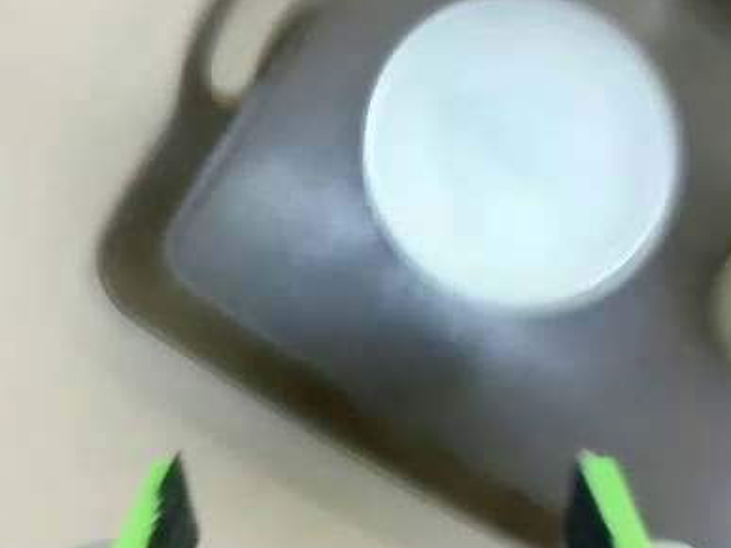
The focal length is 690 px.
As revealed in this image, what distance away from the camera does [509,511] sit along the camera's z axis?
284 mm

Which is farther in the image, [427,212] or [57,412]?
[57,412]

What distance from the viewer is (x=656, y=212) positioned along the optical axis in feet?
0.767

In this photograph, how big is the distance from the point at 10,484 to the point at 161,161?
6.91 inches

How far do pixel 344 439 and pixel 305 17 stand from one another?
183mm

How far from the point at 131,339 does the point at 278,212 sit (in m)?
0.087

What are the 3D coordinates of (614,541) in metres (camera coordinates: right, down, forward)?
(0.040, 0.043, 0.100)

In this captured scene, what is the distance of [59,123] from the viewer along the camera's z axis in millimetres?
291

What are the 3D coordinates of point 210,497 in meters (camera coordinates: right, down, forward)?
(-0.071, 0.102, 0.295)

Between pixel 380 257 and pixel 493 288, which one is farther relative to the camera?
pixel 380 257

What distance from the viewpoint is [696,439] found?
0.291 m

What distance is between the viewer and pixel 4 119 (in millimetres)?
290

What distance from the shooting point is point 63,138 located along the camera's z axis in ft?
0.954

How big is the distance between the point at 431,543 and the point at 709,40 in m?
0.271

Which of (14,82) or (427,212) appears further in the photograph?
(14,82)

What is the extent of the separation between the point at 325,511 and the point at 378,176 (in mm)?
154

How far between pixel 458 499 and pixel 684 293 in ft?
0.452

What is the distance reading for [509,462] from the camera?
0.291 metres

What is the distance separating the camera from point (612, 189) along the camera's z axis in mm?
262

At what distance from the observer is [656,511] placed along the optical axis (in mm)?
293

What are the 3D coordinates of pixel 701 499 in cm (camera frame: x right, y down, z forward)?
(16.3, 10.9, 29.3)
